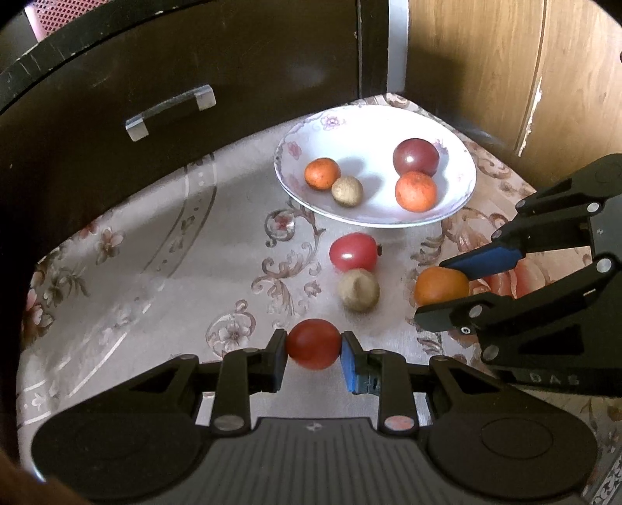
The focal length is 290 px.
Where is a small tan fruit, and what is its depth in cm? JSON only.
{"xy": [346, 190], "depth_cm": 21.0}
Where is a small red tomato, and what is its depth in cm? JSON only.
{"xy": [314, 342], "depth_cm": 13.7}
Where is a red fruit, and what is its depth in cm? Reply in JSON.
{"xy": [413, 155], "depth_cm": 20.7}
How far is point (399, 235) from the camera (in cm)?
21.6
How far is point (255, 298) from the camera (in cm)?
19.9
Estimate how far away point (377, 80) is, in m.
0.30
